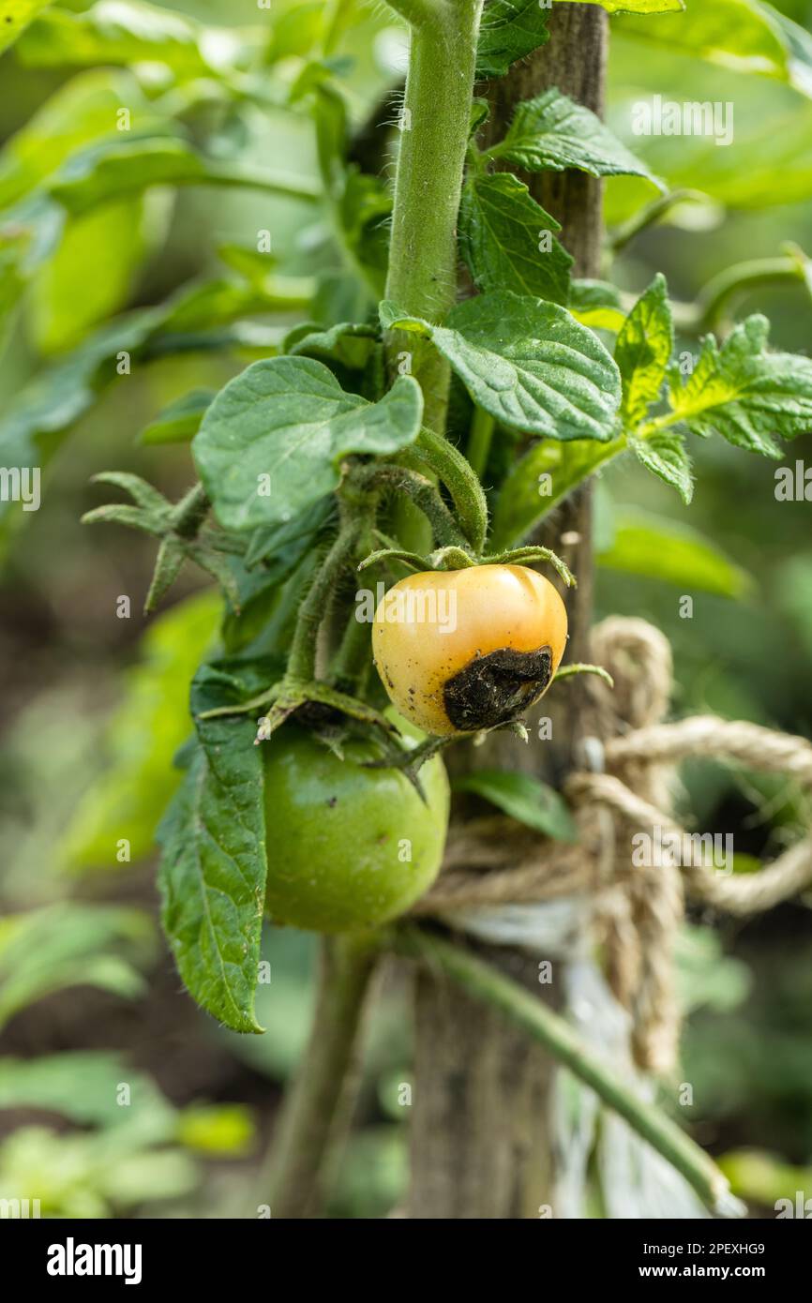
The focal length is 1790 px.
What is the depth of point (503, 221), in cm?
38.8
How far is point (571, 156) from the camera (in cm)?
39.4
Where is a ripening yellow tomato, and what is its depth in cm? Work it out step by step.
Position in the image: (468, 645)
Endpoints: (378, 672), (565, 614)
Size in the image = √((565 − 378)² + (672 − 614)²) = 196 px
True size ≈ 4.0 cm
Distance = focal length × true size / size in the image = 1790 × 4.0 / 196 = 36.5 cm
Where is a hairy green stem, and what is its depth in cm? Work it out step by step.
Position in the image: (574, 1059)
Endpoints: (410, 926), (744, 1208)
Size in the image = √((744 − 410)² + (1208 − 926)²) = 437 px
True size ≈ 11.5 cm
Distance = focal length × true size / size in the image = 1790 × 11.5 / 437 = 47.1 cm
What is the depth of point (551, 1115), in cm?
52.8
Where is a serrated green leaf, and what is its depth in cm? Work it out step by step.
Position in the image: (219, 855)
Endpoints: (217, 1016), (222, 665)
Size in the image = √((222 − 217)² + (1016 − 665)²) = 351 px
True size ≈ 7.7 cm
Distance = focal length × true size / size in the image = 1790 × 7.7 / 351 = 39.3 cm
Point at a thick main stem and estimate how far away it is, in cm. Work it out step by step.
Position in the image: (320, 1081)
Endpoints: (288, 1216), (353, 937)
Size in the image = √((353 − 288)² + (1216 − 937)²) = 286 px
True size ≈ 8.7 cm
Distance = focal length × true size / size in the image = 1790 × 8.7 / 286 = 54.5 cm
